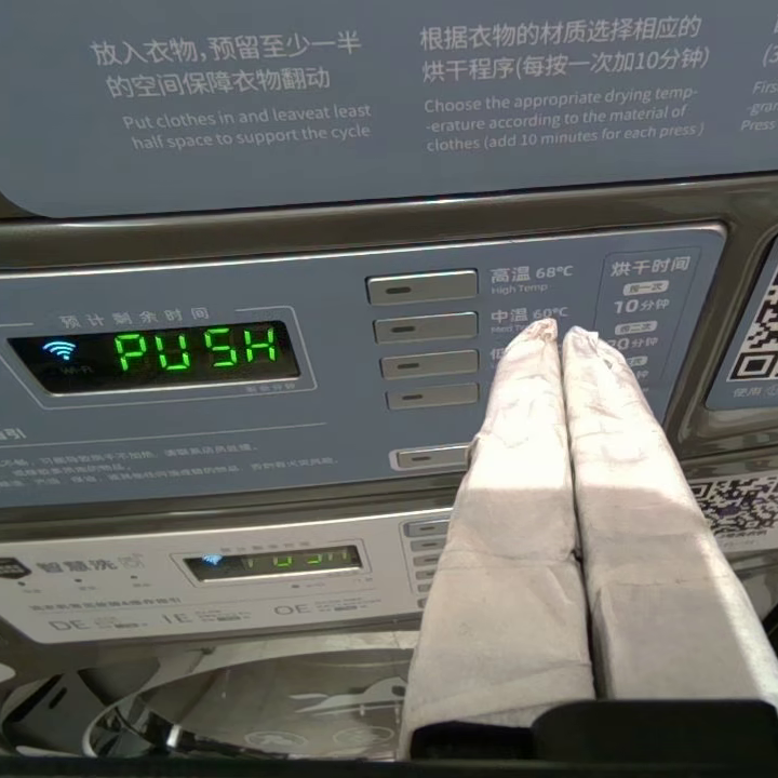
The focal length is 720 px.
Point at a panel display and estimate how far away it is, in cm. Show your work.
Position in the image: (197, 351)
Endpoints: (24, 367), (293, 349)
Size in pixels = √((293 - 24)² + (367 - 349)²) = 270 px
Actual size ≈ 7.0 cm
Depth = focal length × actual size / size in pixels = 720 × 7.0 / 270 = 18.7 cm
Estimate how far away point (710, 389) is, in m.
0.249
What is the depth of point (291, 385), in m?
0.206
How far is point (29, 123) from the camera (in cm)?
13.6
